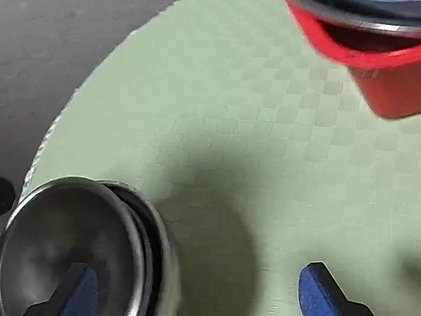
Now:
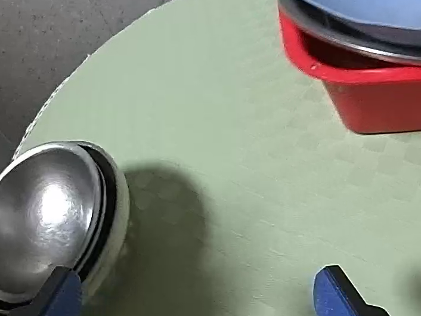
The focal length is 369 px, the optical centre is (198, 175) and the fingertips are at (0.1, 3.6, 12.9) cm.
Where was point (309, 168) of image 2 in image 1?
[350, 164]
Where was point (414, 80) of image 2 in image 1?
out of view
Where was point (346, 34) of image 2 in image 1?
[374, 16]
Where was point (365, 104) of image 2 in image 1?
[398, 86]
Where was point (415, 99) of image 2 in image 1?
out of view
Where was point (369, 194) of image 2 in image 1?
[418, 179]
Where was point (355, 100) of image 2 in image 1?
[387, 84]
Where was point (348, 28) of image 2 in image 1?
[373, 10]
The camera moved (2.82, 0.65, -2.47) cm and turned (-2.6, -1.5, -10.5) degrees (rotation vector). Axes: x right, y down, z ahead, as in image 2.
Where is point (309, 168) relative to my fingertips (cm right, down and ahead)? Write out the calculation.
In image 1: (350, 164)
Lens distortion: too large to triangulate
Estimated depth ≈ 24.5 cm
Right of the camera ≈ 7.6 cm
Down from the camera ≈ -0.5 cm
From the fingertips = (right, down, depth) − fingertips = (7.6, -0.5, 24.5) − (0.1, 3.6, 12.9) = (7.5, -4.1, 11.6) cm
Would closing now pinch that exact spot? no
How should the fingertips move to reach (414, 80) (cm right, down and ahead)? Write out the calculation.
In image 1: out of view, so can't triangulate
Estimated depth ≈ 16.7 cm
Right of the camera ≈ 11.4 cm
Down from the camera ≈ -5.0 cm
From the fingertips = (right, down, depth) − fingertips = (11.4, -5.0, 16.7) − (0.1, 3.6, 12.9) = (11.3, -8.6, 3.8) cm
Would closing now pinch that exact spot? no
